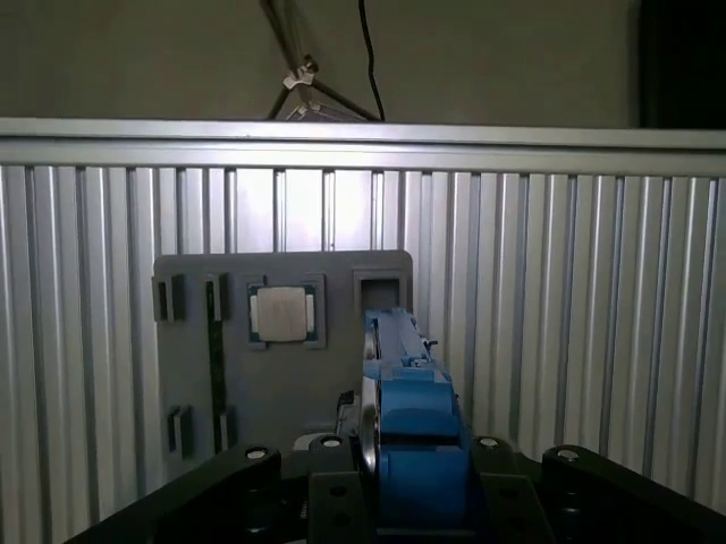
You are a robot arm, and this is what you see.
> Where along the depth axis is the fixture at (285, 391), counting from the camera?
14.2 in.
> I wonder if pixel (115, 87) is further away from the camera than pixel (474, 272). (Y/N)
Y.
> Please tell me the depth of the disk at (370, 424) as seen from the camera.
4.5 in.
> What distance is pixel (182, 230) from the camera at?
14.3 in.
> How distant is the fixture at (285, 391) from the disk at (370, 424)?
10.3 in.
